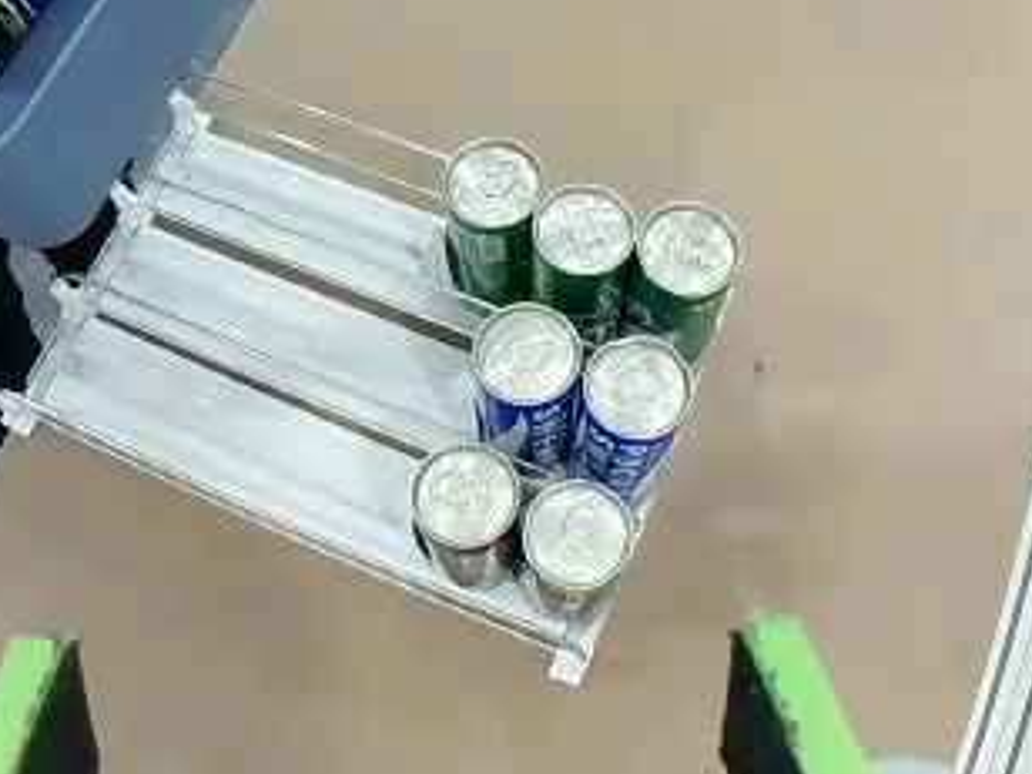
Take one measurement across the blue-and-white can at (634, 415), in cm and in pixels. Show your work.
True size ≈ 4.7 cm
Endpoints: (583, 392), (674, 434)
Size in the image = √((674 - 583)² + (434 - 392)²) = 100 px
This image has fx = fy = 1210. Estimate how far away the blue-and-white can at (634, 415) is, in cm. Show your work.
Distance from the camera = focal length × true size / size in the image = 1210 × 4.7 / 100 = 56.9 cm
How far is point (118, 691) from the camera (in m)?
0.65
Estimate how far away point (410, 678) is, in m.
0.64
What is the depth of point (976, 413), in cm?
67.9
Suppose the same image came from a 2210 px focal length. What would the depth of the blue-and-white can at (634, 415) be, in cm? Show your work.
Distance from the camera = focal length × true size / size in the image = 2210 × 4.7 / 100 = 103.9 cm
